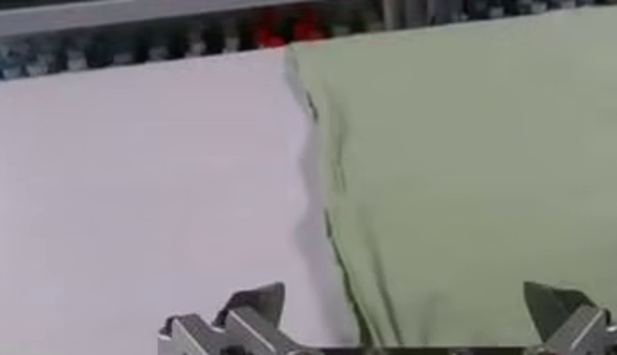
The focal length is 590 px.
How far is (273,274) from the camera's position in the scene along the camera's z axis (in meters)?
0.29

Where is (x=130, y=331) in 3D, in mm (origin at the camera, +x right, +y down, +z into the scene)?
(-79, 68, 275)

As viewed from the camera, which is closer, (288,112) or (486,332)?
(486,332)

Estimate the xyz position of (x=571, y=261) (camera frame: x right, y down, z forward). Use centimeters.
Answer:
(12.9, 4.1, 27.5)

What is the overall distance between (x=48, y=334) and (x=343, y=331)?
133mm

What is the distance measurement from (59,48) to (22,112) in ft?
2.80

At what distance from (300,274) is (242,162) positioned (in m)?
0.12

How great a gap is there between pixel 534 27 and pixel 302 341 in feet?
1.31

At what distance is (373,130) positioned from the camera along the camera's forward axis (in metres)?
0.40

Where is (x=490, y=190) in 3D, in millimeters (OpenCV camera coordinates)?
(105, 8, 329)

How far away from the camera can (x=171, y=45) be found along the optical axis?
49.09 inches

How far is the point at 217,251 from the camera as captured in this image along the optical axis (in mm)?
313

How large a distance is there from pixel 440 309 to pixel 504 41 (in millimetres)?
322

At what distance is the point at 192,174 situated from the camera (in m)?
0.38

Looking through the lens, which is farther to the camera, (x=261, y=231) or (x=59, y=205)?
(x=59, y=205)

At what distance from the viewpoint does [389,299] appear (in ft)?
0.89

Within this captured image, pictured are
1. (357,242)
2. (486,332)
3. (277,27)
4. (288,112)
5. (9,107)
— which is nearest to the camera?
(486,332)

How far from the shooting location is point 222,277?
11.64 inches

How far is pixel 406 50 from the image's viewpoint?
0.51 m

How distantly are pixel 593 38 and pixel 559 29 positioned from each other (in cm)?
3.4

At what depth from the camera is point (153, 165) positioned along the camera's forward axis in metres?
0.39

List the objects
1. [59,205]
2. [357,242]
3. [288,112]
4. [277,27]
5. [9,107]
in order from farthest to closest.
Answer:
[277,27], [9,107], [288,112], [59,205], [357,242]

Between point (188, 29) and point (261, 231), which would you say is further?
point (188, 29)
